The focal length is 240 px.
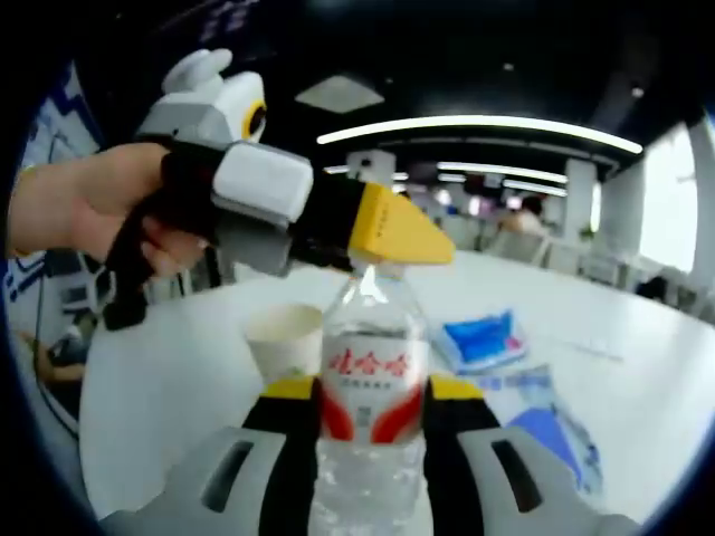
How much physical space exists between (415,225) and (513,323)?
36.8 centimetres

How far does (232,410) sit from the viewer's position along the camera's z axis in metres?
0.164

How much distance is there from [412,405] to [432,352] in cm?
20.9

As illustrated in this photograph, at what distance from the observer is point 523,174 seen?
14.648 ft

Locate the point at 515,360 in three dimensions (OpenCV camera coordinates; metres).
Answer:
(0.193, 0.115, 0.253)

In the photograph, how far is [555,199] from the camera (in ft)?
13.035

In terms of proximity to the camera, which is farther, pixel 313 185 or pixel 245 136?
pixel 245 136

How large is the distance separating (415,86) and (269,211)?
11.202 ft

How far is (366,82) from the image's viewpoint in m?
2.271

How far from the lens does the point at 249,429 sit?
0.185 feet

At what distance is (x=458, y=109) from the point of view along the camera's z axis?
9.071ft

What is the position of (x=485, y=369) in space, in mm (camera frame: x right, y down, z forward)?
(138, 114, 239)

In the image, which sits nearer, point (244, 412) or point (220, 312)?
point (244, 412)

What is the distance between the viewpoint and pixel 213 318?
0.317 m

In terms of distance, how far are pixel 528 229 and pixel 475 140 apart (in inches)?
156.82

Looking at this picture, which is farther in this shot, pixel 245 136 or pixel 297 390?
pixel 245 136

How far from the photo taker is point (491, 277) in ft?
1.989

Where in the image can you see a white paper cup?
[280,335]

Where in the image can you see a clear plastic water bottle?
(366, 385)

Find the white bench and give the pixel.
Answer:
[168,370]
